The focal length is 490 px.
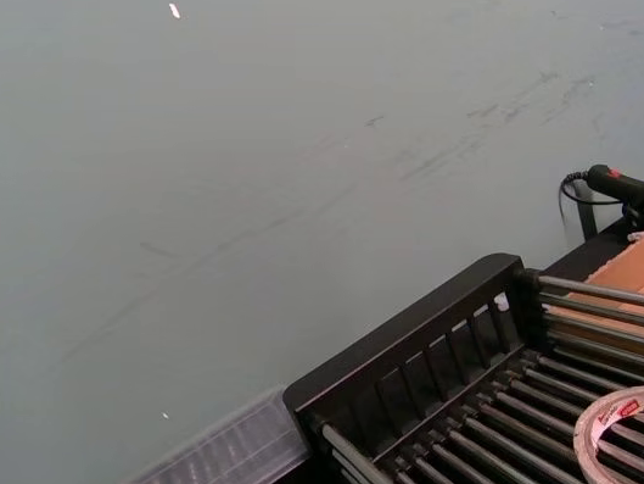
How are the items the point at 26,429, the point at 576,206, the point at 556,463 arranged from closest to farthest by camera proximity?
the point at 556,463, the point at 26,429, the point at 576,206

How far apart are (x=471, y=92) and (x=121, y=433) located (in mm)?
482

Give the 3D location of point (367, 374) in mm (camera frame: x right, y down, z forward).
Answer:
(35, 105, 388)

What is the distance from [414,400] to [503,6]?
38.9 cm

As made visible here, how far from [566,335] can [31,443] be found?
1.559ft

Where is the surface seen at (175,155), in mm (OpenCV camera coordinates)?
(-121, -72, 393)

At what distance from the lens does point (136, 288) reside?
41.6 centimetres

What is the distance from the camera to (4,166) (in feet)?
1.15

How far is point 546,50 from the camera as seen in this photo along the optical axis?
20.82 inches

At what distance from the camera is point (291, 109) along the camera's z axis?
417mm

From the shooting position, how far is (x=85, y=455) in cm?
44.2

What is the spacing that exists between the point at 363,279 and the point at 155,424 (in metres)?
0.25

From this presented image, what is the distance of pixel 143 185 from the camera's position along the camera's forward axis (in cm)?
39.2

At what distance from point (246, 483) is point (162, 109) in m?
0.30

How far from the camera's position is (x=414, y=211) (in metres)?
0.51

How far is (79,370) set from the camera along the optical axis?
0.42 metres

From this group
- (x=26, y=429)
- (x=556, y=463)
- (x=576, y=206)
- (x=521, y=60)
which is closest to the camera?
(x=556, y=463)

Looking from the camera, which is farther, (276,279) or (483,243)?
(483,243)

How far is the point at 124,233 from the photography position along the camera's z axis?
39.9 cm

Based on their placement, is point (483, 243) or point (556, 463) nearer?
point (556, 463)

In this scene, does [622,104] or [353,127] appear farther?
[622,104]

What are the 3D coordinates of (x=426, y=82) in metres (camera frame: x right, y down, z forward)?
(0.102, -0.156, 0.470)

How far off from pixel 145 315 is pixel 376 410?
21.6cm
